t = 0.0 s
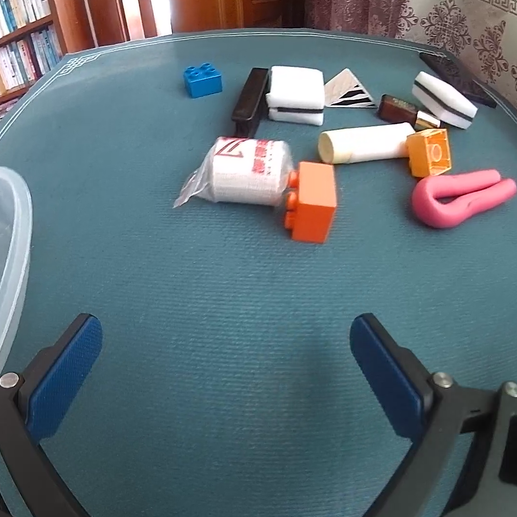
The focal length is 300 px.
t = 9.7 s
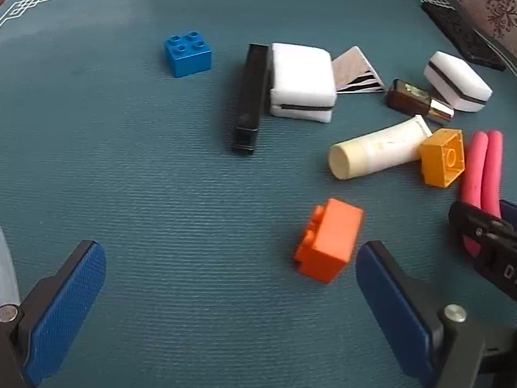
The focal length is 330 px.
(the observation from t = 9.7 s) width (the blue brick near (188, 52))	0.04 m
